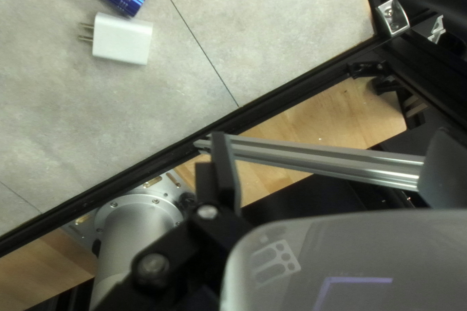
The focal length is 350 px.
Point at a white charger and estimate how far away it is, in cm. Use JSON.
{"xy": [120, 39], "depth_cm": 32.5}
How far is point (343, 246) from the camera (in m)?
0.075
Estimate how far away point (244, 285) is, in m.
0.070
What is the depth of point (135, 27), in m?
0.321
